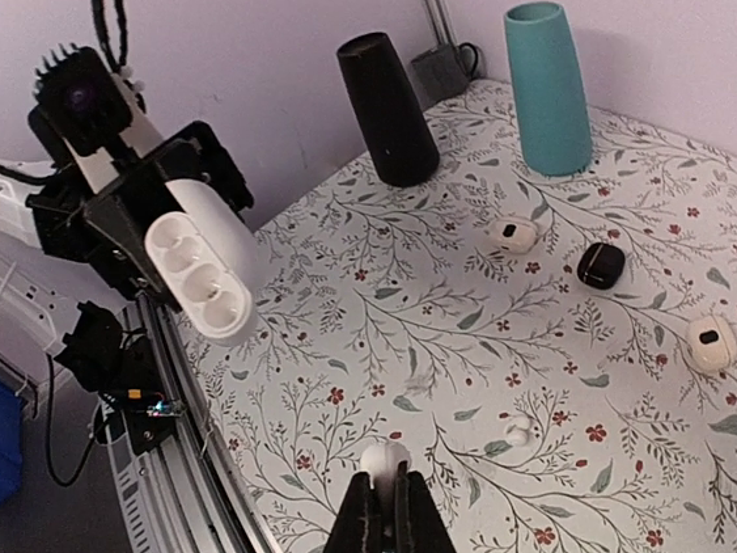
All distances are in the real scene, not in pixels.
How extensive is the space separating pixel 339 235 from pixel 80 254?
366mm

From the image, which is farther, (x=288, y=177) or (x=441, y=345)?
(x=288, y=177)

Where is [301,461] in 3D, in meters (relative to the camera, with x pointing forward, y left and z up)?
(0.410, 0.066, -0.181)

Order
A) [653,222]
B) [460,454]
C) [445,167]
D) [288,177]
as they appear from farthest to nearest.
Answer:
[288,177] > [445,167] > [653,222] > [460,454]

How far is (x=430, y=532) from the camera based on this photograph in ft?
0.224

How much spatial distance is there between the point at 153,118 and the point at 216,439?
1.523 feet

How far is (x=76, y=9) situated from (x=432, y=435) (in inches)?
27.09

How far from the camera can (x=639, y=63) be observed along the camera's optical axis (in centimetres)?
48.9

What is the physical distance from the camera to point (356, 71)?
20.33 inches

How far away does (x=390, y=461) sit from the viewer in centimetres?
9.7

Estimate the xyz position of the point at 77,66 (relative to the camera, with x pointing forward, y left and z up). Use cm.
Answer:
(15.6, 13.2, 9.3)

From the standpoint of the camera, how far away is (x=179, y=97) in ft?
1.968

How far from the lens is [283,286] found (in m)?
0.592

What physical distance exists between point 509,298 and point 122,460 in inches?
20.13

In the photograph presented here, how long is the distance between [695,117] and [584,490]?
1.642 feet

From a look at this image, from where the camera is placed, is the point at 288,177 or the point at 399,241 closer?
the point at 399,241

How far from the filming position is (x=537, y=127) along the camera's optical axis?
0.495 m

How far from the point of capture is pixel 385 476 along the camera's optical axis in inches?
3.69

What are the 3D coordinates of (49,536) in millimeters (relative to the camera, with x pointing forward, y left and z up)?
(434, 439, -359)

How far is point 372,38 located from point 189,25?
0.283m

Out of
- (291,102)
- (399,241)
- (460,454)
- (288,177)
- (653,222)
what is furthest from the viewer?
(288,177)

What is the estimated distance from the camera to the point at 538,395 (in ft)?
1.212

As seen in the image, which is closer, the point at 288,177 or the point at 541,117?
the point at 541,117
